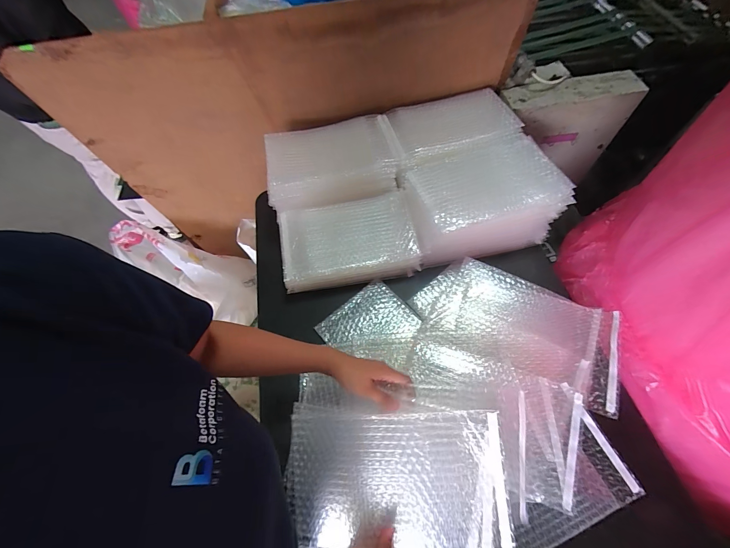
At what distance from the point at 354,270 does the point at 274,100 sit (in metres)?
0.48

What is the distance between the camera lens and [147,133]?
2.560 ft

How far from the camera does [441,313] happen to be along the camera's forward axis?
0.63 meters

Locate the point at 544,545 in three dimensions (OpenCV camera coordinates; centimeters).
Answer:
(27.3, 41.4, 47.1)

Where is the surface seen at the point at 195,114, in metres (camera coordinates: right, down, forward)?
(-0.412, -0.387, 0.751)

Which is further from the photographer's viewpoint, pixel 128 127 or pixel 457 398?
pixel 128 127

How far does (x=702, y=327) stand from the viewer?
0.44 metres

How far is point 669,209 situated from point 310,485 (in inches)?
27.44

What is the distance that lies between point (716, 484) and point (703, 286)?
354 mm

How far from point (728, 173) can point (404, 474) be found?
23.09 inches

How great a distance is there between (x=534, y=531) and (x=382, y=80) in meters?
0.96

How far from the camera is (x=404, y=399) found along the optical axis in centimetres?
46.1

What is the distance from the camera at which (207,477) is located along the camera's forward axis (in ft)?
0.68

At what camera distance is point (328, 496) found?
0.45 m

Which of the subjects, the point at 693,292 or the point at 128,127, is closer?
the point at 693,292

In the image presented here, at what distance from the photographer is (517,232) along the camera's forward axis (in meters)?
0.69

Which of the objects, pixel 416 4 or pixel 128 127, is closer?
pixel 416 4

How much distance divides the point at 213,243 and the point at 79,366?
1204 millimetres

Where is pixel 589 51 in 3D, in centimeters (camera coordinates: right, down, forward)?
(68.1, -67.3, 93.6)

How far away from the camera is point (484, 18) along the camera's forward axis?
0.68 meters

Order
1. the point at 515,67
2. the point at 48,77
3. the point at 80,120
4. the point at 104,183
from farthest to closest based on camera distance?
1. the point at 104,183
2. the point at 515,67
3. the point at 80,120
4. the point at 48,77

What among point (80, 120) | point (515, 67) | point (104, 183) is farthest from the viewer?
point (104, 183)

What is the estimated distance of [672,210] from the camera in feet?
1.58
